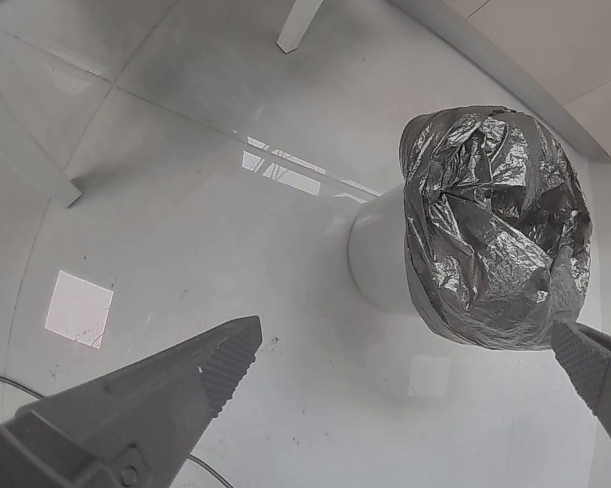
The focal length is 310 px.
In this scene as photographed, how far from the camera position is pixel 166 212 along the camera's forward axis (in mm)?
379

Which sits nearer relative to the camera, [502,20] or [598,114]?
[502,20]

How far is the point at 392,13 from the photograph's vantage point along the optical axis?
0.54m

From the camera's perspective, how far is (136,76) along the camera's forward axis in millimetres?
372

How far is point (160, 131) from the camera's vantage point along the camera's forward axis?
38.2cm

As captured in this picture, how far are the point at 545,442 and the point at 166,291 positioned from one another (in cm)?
83.9

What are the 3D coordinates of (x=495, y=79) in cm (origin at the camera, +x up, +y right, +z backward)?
(43.3, 49.4, -64.7)

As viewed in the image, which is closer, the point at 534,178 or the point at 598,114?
the point at 534,178

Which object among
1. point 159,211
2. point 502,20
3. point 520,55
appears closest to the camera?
point 159,211

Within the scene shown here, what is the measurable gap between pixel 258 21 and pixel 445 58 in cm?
43.9

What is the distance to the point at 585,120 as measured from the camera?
0.59 meters

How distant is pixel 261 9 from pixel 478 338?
0.56 meters

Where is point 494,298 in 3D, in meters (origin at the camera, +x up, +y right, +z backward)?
(-0.042, 0.123, -0.186)

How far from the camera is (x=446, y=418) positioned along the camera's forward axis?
18.70 inches

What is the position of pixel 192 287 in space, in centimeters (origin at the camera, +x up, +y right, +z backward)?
(-5.3, -13.3, -38.1)

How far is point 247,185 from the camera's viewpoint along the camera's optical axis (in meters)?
0.41

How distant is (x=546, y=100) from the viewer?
24.74 inches

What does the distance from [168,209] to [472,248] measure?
13.29 inches

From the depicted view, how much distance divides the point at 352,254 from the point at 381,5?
53.8cm

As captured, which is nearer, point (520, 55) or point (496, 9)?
point (496, 9)

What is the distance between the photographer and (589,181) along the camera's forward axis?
31.18 inches

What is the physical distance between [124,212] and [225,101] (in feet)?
0.64

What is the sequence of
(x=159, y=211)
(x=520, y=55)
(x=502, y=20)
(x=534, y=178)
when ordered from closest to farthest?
(x=534, y=178) → (x=159, y=211) → (x=502, y=20) → (x=520, y=55)
